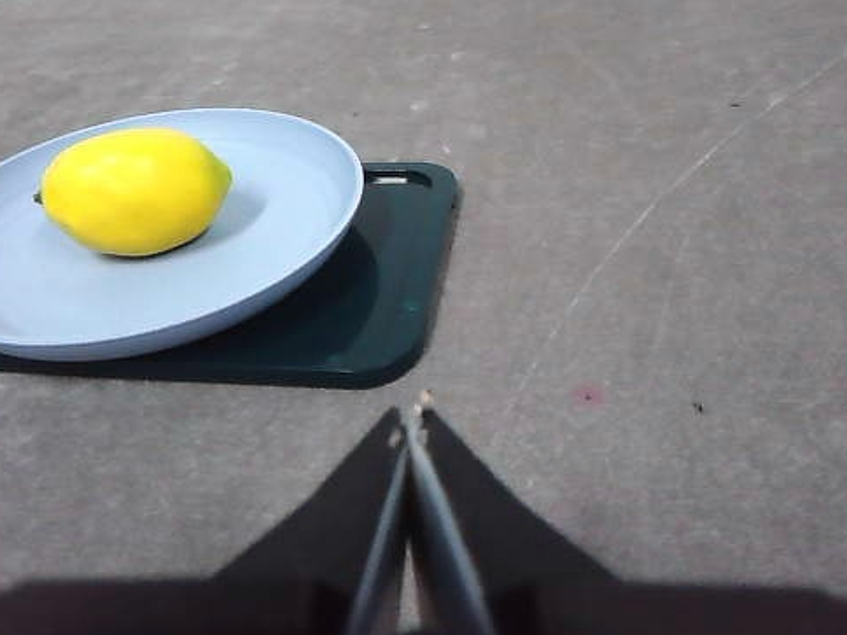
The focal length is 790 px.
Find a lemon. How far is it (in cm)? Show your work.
Position in the image: (137, 191)
Endpoints: (87, 247), (179, 132)
Size in the image = sqrt((179 - 87)**2 + (247 - 132)**2) = 147 px
Actual size ~ 6.4 cm
Distance from the camera = focal length * actual size / size in the image = 790 * 6.4 / 147 = 34.4 cm
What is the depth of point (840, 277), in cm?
32.1
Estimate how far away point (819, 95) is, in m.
0.453
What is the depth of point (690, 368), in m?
0.287
